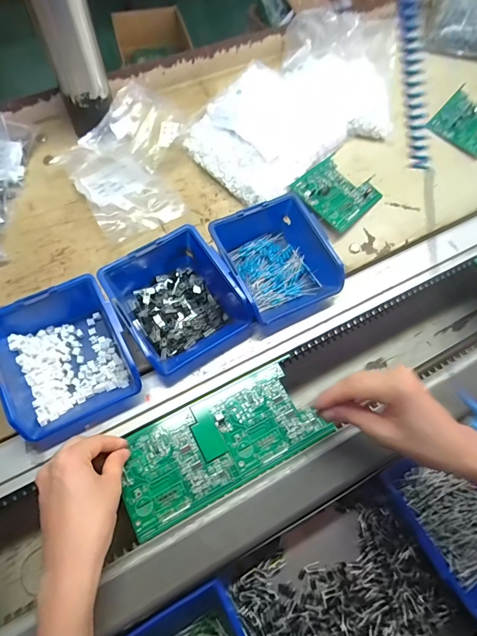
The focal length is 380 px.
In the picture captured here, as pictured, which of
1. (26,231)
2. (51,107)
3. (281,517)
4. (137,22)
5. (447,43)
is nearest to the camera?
(281,517)

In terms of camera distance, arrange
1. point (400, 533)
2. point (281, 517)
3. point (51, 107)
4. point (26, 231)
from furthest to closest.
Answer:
point (51, 107) > point (26, 231) > point (400, 533) > point (281, 517)

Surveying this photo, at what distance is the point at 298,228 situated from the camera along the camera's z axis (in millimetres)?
467

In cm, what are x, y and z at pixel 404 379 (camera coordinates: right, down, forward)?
(13.3, 5.0, 30.4)

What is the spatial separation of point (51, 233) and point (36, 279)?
66mm

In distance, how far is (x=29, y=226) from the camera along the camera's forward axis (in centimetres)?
47.6

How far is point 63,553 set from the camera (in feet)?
0.899

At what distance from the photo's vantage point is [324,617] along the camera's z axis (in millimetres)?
363

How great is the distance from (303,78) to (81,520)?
65.6 cm

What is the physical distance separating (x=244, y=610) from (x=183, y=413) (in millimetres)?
194

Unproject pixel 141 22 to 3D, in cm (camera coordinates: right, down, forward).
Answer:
(-35.2, -107.3, 137.8)

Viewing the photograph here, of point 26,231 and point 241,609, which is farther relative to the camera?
point 26,231

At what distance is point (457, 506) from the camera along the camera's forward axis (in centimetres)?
38.8

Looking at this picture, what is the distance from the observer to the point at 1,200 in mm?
472

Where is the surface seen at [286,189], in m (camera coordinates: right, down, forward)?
(0.065, -0.175, 0.514)

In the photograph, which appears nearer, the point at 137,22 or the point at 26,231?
the point at 26,231

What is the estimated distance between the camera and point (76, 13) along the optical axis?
1.342ft

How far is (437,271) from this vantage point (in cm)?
52.8

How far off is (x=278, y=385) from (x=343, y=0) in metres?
2.017

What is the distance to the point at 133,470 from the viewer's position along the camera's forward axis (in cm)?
37.6

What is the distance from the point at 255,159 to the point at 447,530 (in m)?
0.479

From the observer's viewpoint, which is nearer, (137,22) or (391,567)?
(391,567)

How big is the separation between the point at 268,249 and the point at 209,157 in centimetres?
16.4
